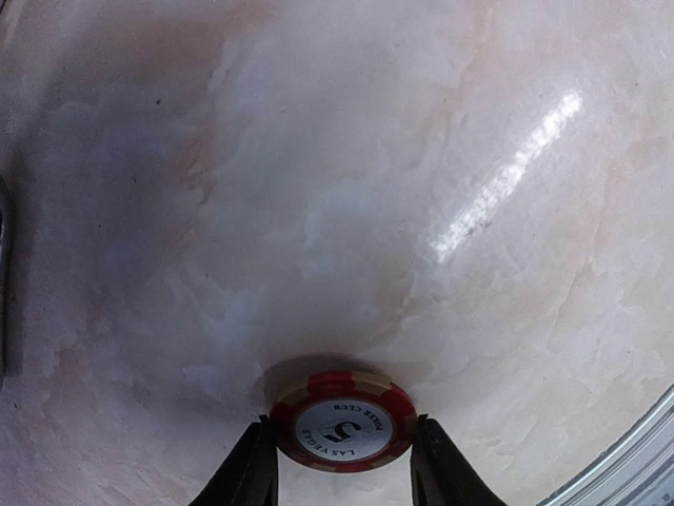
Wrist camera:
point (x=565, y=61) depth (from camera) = 3 in
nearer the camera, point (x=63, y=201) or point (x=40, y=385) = Point (x=63, y=201)
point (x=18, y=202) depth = 3 in
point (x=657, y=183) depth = 3 in
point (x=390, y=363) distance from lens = 4 in
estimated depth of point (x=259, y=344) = 4 in
